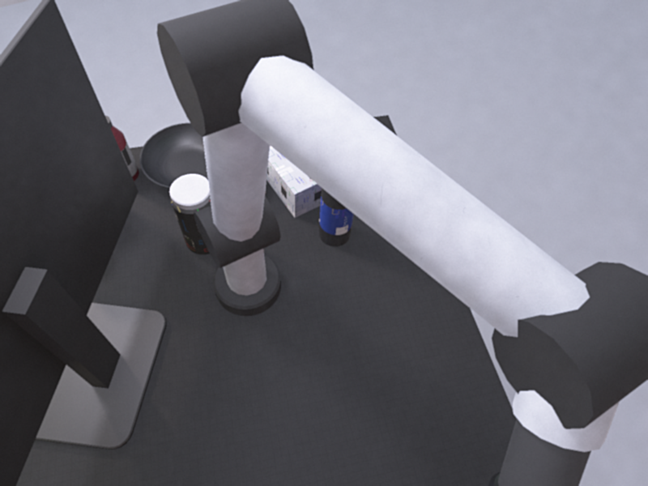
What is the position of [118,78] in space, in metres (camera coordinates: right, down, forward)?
(-1.040, -0.835, 2.463)

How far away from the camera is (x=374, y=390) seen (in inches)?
30.30

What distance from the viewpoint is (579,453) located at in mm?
357

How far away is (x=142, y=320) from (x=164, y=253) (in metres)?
0.14

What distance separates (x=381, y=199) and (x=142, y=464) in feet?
1.89

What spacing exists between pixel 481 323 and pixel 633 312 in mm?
1551

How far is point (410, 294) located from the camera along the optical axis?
34.06 inches

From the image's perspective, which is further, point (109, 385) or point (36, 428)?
point (109, 385)

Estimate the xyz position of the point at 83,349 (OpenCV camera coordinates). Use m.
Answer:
(-0.322, 0.143, 0.652)

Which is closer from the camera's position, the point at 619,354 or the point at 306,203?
the point at 619,354

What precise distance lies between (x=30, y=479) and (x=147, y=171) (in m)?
0.55

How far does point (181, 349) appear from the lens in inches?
31.17

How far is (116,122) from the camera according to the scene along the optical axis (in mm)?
2293

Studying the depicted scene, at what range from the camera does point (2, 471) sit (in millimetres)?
553

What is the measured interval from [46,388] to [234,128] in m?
0.45

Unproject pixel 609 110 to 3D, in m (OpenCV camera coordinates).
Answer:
(1.463, -0.678, 2.491)

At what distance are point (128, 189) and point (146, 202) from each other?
163mm

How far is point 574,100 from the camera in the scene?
2.52 meters

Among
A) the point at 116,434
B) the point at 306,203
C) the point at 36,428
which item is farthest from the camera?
the point at 306,203

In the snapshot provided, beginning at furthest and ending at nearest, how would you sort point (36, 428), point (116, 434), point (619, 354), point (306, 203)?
point (306, 203), point (116, 434), point (36, 428), point (619, 354)

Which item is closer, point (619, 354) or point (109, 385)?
point (619, 354)

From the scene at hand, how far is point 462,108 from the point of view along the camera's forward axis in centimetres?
245.0

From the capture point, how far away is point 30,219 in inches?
21.59
